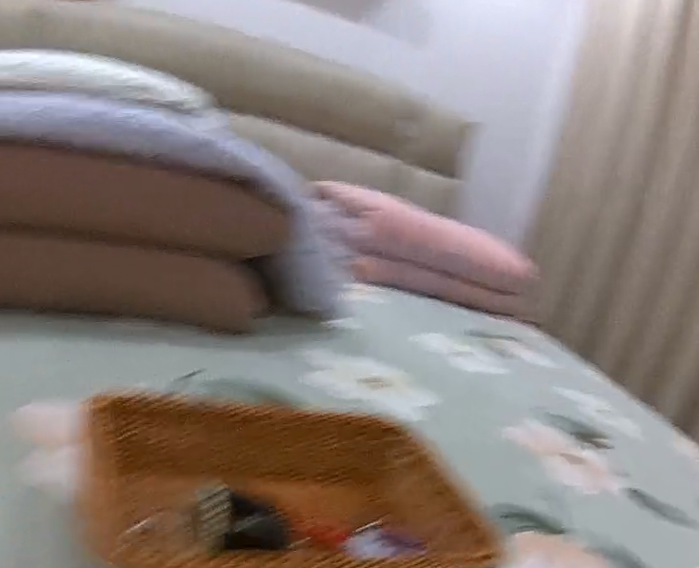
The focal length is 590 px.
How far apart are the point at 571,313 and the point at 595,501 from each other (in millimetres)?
1706

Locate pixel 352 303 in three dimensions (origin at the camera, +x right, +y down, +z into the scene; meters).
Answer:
(0.007, 0.041, 1.256)

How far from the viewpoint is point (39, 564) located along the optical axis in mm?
297

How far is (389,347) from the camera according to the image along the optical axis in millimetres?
1022

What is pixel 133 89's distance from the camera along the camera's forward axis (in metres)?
1.229

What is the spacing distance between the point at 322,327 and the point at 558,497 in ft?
1.644

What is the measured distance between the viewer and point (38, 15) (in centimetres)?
148.2

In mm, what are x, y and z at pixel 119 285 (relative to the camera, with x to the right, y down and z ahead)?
(-295, -6, 726)

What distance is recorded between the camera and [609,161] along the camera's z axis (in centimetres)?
219.7

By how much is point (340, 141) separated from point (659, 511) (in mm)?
1612

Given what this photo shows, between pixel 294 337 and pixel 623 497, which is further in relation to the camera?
pixel 294 337

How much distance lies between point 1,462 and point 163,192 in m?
0.450

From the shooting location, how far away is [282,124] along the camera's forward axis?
6.349 ft

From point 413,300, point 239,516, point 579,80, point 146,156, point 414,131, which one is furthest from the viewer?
point 579,80

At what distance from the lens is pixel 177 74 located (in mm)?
1722

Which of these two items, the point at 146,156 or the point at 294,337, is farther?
the point at 294,337

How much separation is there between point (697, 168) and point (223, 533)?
6.949 feet

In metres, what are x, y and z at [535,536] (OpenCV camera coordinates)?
(0.200, 0.242, 0.544)

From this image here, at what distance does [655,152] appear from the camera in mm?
1999

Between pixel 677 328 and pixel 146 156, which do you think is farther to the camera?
pixel 677 328

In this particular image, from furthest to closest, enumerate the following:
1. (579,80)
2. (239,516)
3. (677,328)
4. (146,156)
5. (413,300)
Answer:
1. (579,80)
2. (677,328)
3. (413,300)
4. (146,156)
5. (239,516)

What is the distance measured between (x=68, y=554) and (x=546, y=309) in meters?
2.339

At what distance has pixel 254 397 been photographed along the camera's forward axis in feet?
2.116
